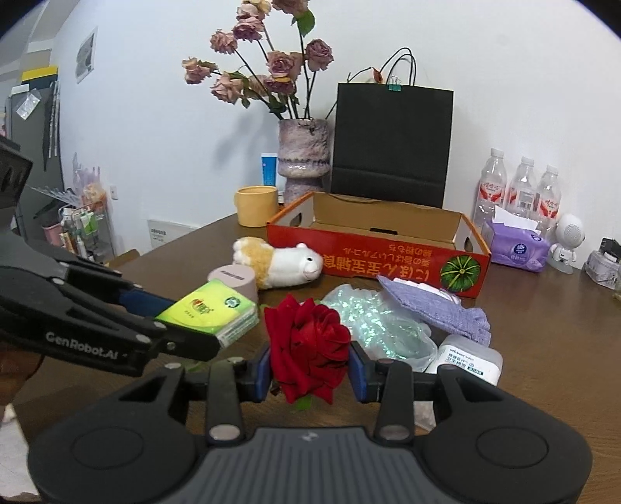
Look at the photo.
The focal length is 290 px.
Prompt: How much jaw opening does the red rose require?
Response: Approximately 3.5 cm

Prompt: How far is the red rose from me, looking through this camera?
Response: Approximately 12.6 cm

Prompt: What's the depth of the red cardboard box in this frame?
Response: Approximately 38.7 cm

